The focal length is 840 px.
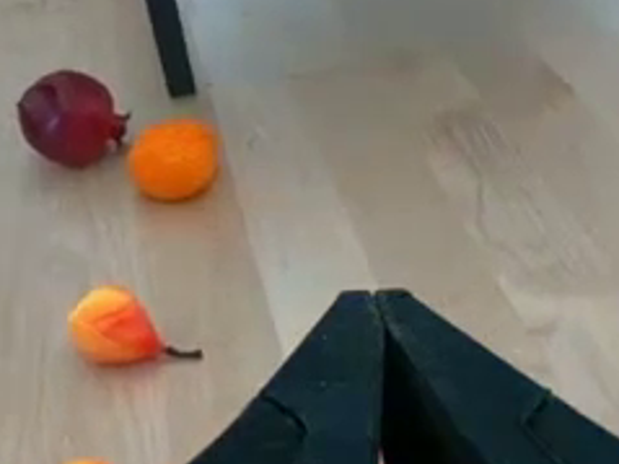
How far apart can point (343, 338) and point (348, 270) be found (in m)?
0.27

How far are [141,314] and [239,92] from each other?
0.18 meters

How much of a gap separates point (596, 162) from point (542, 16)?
14.3 centimetres

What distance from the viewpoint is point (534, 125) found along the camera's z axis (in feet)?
1.40

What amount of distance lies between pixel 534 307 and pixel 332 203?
106mm

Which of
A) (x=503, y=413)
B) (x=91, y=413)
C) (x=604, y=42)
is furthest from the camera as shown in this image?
(x=604, y=42)

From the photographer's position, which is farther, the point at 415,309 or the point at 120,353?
the point at 120,353

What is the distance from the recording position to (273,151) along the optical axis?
427 mm

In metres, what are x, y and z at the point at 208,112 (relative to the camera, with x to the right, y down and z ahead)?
(-0.056, -0.066, 0.457)

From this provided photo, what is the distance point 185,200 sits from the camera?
1.327 ft

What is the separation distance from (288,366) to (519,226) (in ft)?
1.01

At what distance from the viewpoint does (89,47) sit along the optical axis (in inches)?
20.56

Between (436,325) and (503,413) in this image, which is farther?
(436,325)

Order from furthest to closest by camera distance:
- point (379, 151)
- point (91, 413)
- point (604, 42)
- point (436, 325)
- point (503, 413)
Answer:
point (604, 42) → point (379, 151) → point (91, 413) → point (436, 325) → point (503, 413)

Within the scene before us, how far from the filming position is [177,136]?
1.303 feet

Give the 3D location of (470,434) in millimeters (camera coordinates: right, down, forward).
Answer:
(13, 16, 68)

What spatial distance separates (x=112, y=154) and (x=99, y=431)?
0.562 ft

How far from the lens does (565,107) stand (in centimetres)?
43.5

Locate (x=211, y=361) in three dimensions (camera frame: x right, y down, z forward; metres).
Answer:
(-0.039, 0.050, 0.331)

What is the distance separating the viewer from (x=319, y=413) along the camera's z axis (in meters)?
0.07

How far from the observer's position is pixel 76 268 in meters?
0.38

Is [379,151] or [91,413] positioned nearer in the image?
[91,413]

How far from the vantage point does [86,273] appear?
37.3 cm
